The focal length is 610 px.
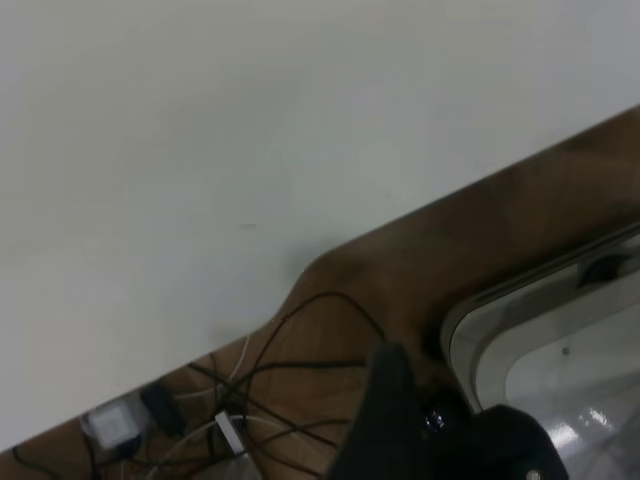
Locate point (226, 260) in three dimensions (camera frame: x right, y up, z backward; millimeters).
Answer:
(-57, -7, -346)

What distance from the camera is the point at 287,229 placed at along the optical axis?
0.34 meters

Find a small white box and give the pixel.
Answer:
[110, 425]

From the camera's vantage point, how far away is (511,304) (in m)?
1.08

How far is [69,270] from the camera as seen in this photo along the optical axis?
34.7cm

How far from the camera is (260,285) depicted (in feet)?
1.14

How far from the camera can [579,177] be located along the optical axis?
1189mm

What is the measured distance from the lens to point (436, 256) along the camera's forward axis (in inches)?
47.82

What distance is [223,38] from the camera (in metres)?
0.34

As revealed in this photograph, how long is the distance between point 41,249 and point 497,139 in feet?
0.87

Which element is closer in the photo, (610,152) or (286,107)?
(286,107)

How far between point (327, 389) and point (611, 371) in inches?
22.23

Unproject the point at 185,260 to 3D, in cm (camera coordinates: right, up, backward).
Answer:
(-8.0, -0.7, -34.5)

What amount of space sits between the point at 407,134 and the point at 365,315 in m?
0.91

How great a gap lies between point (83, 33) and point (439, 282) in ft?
3.16

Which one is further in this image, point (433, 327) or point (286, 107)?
point (433, 327)

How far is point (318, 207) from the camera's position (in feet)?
1.12
